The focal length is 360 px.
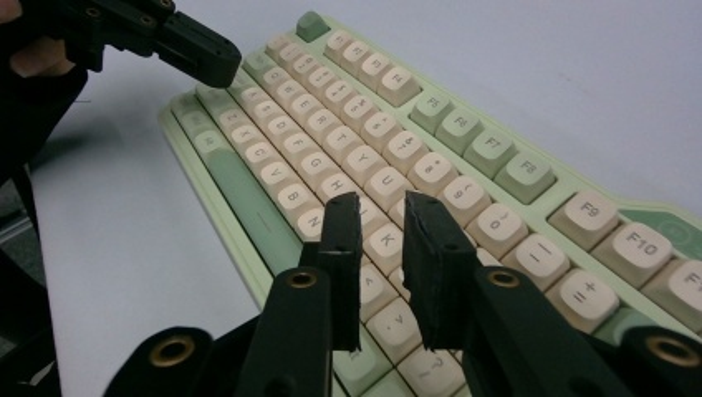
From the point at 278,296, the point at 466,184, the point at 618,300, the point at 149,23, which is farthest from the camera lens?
the point at 149,23

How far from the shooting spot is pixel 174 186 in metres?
0.227

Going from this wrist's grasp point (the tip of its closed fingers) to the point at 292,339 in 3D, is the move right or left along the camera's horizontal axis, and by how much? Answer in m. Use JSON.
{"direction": "left", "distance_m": 0.018}

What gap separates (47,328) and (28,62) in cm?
32.9

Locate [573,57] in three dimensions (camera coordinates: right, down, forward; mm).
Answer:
(148, -94, 237)

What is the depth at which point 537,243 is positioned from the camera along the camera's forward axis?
0.430ft

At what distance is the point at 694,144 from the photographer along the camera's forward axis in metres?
0.184

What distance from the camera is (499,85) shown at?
0.233 m

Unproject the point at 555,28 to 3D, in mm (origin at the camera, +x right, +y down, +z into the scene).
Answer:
(148, -122, 258)

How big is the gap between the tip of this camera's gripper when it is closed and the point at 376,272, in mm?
39

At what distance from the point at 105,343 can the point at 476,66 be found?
271 mm

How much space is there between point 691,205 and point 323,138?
0.177 m

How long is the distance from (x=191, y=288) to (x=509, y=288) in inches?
6.40

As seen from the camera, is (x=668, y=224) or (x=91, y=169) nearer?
(x=668, y=224)

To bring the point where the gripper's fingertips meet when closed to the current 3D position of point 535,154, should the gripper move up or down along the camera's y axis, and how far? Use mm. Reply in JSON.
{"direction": "up", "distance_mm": 25}

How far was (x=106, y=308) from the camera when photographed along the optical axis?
0.603ft

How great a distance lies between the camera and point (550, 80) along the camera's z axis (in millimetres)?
228

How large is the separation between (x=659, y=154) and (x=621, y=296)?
10.7 cm

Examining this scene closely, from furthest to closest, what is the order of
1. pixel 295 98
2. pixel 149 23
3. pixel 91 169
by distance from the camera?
pixel 91 169 → pixel 295 98 → pixel 149 23

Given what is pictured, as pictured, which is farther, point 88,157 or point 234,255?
point 88,157

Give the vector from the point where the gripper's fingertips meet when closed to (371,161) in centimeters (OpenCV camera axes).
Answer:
(0.1, -2.4, 5.9)

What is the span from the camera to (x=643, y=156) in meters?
0.185

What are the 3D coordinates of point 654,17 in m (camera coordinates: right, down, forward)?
(0.210, -0.125, 0.248)

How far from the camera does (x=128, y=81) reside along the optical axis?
309 millimetres

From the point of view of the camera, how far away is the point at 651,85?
21.3 centimetres

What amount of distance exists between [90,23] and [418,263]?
0.626ft

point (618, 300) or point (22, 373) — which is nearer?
point (618, 300)
